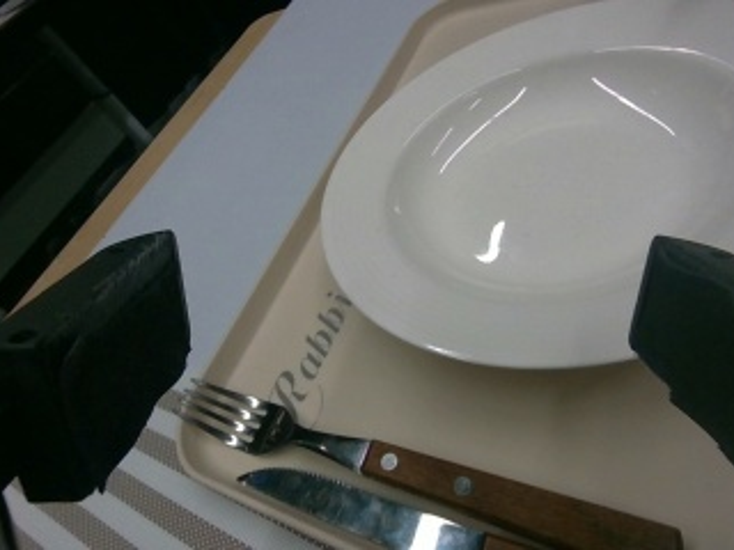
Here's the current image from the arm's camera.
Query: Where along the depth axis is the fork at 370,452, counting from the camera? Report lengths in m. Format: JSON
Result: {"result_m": 0.180}
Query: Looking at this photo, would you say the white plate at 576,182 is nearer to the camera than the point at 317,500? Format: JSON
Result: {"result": false}
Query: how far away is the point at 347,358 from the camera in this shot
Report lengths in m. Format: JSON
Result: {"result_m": 0.231}
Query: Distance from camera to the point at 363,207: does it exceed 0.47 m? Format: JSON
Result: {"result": false}
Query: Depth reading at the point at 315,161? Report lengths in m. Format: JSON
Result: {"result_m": 0.352}
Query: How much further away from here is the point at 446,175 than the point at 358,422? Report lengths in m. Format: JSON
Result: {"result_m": 0.070}
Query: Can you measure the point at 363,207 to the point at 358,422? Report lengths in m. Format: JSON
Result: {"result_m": 0.101}
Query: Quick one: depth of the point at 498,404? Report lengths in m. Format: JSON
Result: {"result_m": 0.187}
